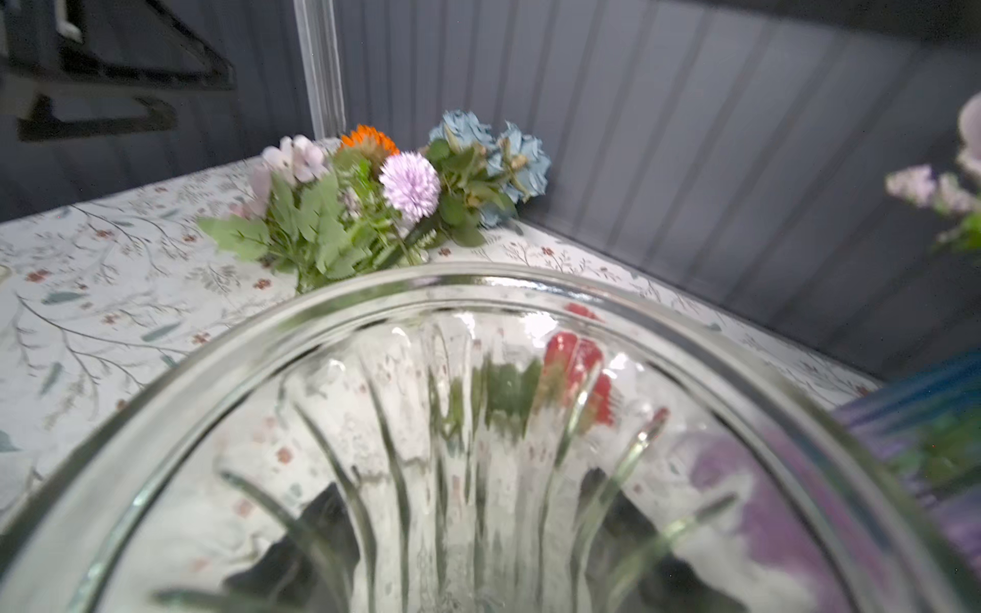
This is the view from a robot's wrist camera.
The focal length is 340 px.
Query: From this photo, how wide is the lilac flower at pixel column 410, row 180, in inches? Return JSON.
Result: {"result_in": 2.1}
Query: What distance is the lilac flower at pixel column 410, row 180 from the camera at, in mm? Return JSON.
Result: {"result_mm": 329}
